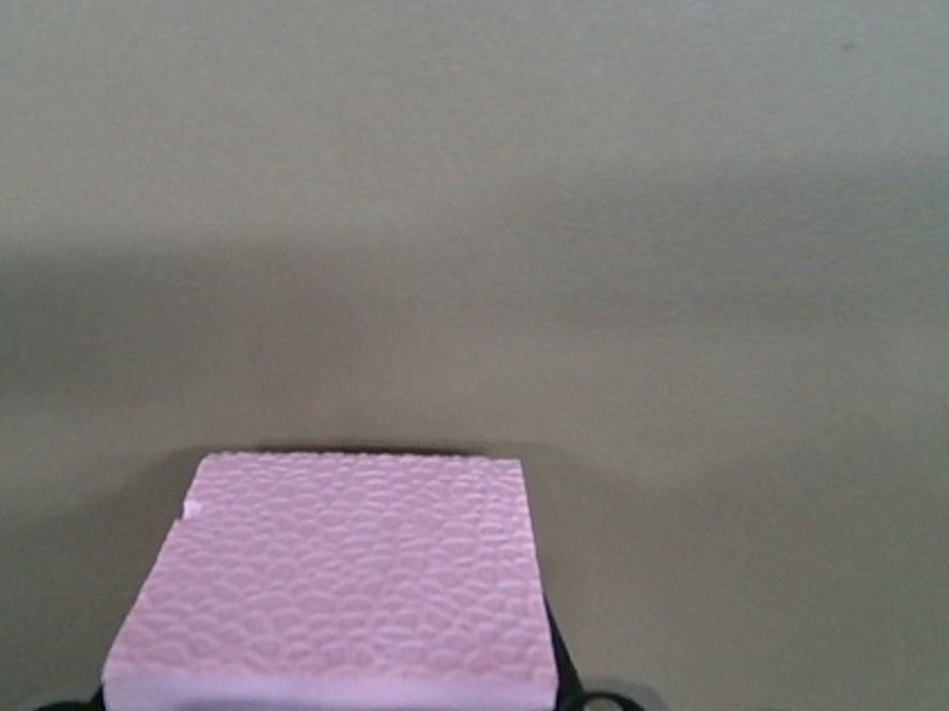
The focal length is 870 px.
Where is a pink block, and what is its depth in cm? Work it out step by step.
Location: (330, 671)
Endpoints: (113, 649), (550, 649)
Apparent size = 550 − 113 = 437 px
Physical size ≈ 5.7 cm
Distance from the camera = focal length × physical size ÷ apparent size = 870 × 5.7 ÷ 437 = 11.3 cm
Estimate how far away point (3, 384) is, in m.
0.176
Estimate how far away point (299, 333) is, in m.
0.173
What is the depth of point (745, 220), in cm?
16.9
